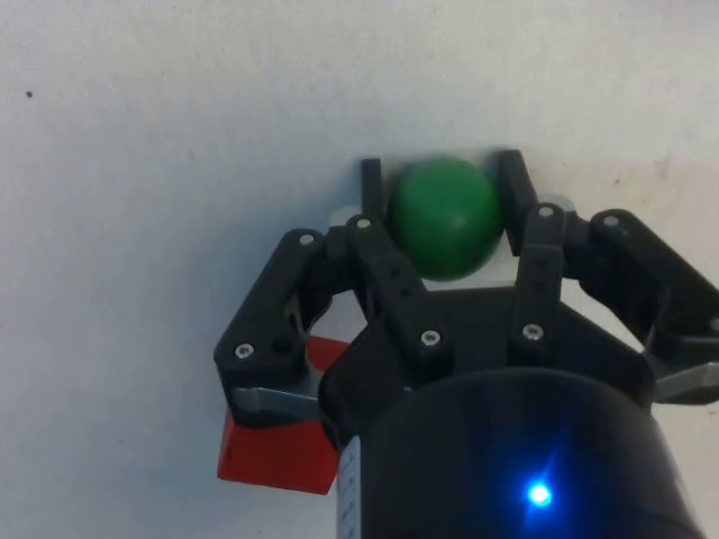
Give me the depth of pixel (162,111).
It's about 24.2 cm away.
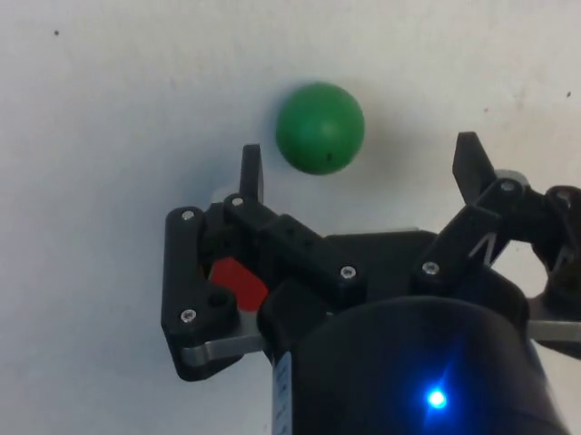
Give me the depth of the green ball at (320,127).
It's about 25.2 cm away.
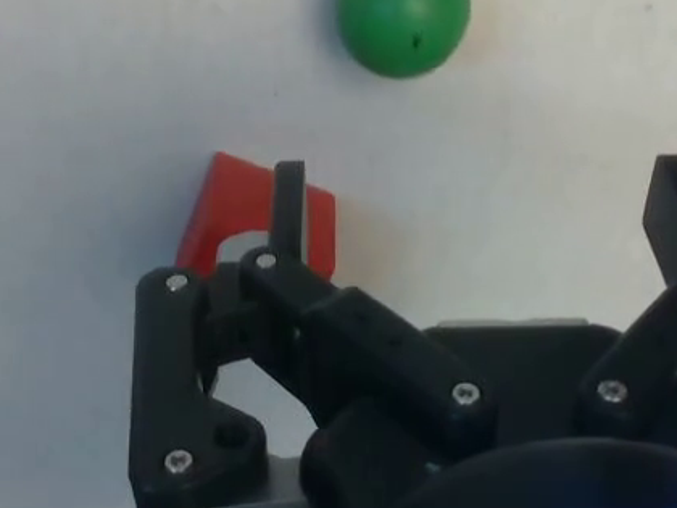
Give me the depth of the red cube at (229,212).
It's about 34.9 cm away.
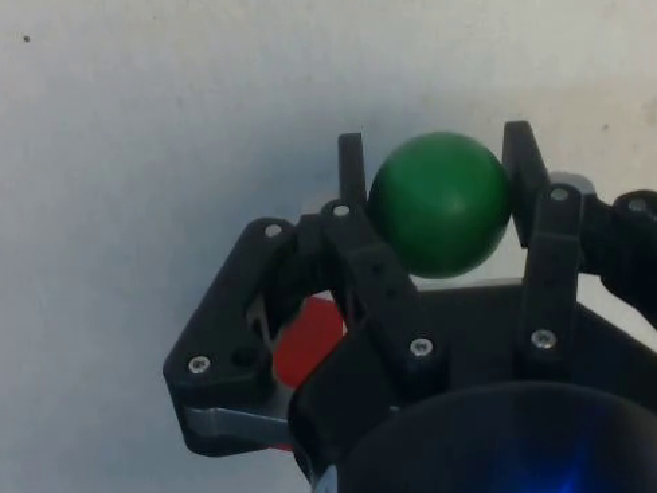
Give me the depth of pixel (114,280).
It's about 36.1 cm away.
